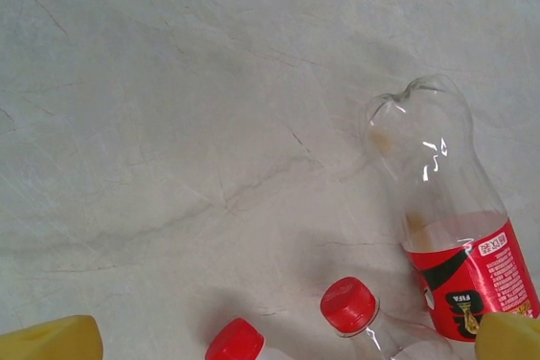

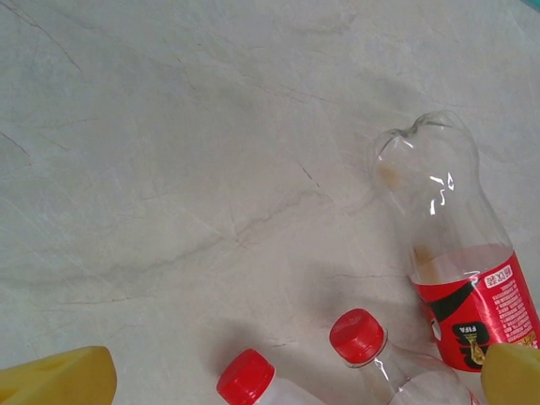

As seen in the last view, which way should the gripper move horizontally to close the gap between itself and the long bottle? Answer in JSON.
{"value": "right"}
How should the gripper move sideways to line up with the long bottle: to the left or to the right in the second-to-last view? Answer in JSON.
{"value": "right"}
